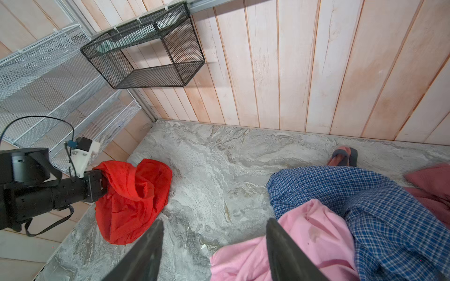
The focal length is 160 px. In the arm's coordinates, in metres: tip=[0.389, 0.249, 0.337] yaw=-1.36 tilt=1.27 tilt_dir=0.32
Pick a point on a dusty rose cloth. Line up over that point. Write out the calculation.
Dusty rose cloth: at (317, 229)
Spot straight below the gripper: (263, 275)
Error right in the image ≈ 0.094 m
Error up in the image ≈ 0.039 m
Image right, in the arm's axes = (cos(yaw), sin(yaw)) = (cos(-1.36), sin(-1.36)) = (0.209, -0.978)
Image up, in the arm's axes = (-sin(yaw), cos(yaw)) = (0.978, 0.209)
Move = error right × image right + error up × image up = 0.094 × (0.209, -0.978) + 0.039 × (0.978, 0.209) = (0.058, -0.084) m
New position = tip + move = (0.389, 0.249) + (0.058, -0.084) = (0.447, 0.165) m
Length of the move = √(0.058² + (-0.084)²) = 0.102 m
Lined up before the move (within 0.02 m)? 0.102 ≥ 0.02, so no
